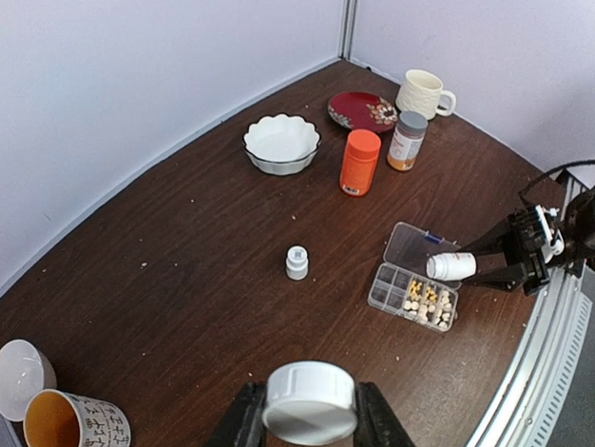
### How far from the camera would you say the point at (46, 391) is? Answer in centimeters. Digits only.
23.8

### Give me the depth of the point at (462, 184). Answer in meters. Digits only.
0.568

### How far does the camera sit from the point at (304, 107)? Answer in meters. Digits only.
0.691

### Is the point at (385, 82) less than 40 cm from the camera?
nope

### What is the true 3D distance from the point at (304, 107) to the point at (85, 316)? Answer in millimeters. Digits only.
600

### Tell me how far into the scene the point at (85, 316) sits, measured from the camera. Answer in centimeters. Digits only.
40.7

